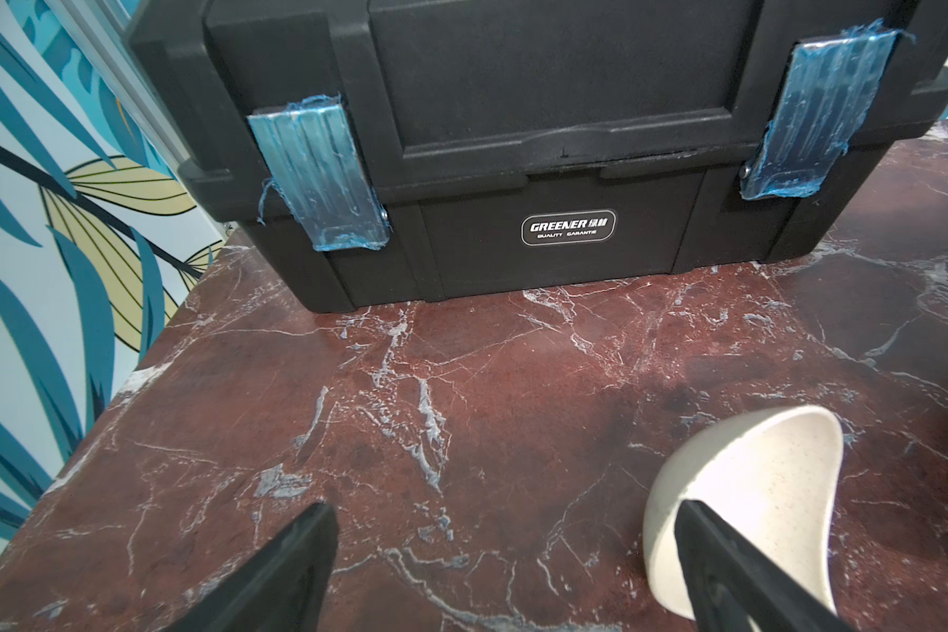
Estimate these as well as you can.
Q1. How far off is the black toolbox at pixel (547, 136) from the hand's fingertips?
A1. Approximately 16.2 centimetres

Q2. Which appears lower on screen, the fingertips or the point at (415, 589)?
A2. The point at (415, 589)

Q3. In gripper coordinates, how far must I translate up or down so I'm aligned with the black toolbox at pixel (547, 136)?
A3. 8.3 centimetres up

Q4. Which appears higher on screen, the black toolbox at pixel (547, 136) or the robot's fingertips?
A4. The black toolbox at pixel (547, 136)

